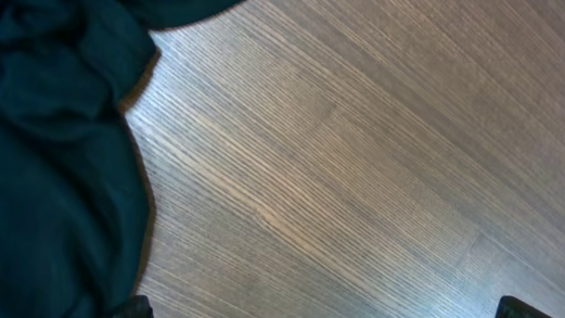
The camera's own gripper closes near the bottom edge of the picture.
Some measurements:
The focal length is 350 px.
Euclidean distance to the dark cloth @ <50, 178> from fingertips:
0.180 m
